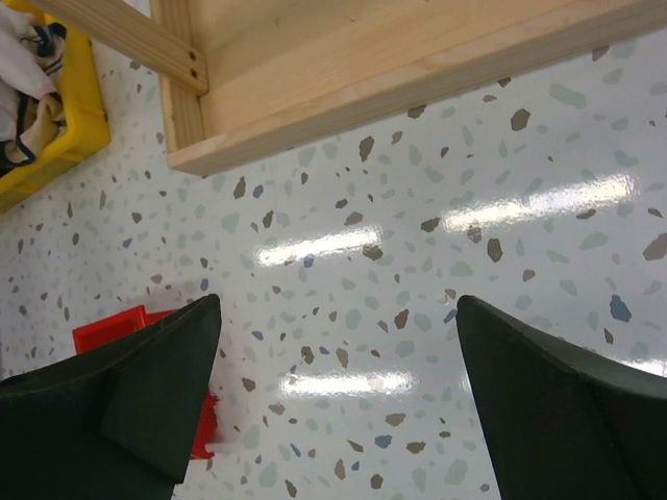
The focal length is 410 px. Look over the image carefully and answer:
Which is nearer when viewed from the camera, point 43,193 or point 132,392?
point 132,392

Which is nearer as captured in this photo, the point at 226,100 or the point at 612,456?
the point at 612,456

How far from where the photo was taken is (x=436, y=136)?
376mm

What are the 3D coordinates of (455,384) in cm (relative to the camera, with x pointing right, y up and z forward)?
(10.3, -11.6, 36.9)

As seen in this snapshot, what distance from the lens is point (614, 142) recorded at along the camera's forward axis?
31.8 cm

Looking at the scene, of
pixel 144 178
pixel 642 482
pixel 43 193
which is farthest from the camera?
pixel 43 193

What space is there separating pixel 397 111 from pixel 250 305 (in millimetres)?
259

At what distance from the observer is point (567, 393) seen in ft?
0.252

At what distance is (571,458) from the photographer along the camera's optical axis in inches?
2.98

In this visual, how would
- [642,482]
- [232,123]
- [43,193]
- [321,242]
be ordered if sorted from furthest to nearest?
[43,193] > [232,123] > [321,242] > [642,482]

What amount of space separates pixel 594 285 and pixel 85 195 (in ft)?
2.085

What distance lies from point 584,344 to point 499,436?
0.265 meters

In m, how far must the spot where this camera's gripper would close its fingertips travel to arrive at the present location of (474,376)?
0.052

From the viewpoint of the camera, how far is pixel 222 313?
47.9cm

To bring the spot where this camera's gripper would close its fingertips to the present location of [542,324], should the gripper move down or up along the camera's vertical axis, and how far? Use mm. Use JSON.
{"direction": "down", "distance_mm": 39}

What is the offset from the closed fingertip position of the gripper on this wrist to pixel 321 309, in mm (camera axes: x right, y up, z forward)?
(-20, -38, 276)

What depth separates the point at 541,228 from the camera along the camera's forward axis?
13.40 inches

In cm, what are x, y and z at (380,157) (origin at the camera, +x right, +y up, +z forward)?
(3.8, 9.6, 39.9)

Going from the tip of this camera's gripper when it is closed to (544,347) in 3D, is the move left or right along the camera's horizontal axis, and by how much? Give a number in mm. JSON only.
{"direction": "right", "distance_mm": 48}

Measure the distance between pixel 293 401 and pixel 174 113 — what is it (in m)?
0.339

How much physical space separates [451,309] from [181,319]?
0.294 metres

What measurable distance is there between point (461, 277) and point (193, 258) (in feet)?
1.038

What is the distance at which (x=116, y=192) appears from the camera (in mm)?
557

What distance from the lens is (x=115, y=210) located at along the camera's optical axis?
557 mm

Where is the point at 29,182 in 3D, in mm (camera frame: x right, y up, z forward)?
(-457, 108, 593)

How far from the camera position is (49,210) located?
62.0 centimetres

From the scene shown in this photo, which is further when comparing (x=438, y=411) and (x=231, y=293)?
(x=231, y=293)
